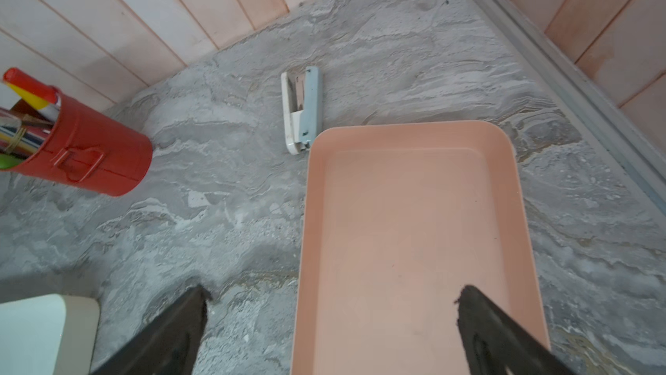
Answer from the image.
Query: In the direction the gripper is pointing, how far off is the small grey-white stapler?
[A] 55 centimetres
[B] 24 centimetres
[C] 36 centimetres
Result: [B]
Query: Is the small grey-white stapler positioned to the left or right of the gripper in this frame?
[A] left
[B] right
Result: [A]
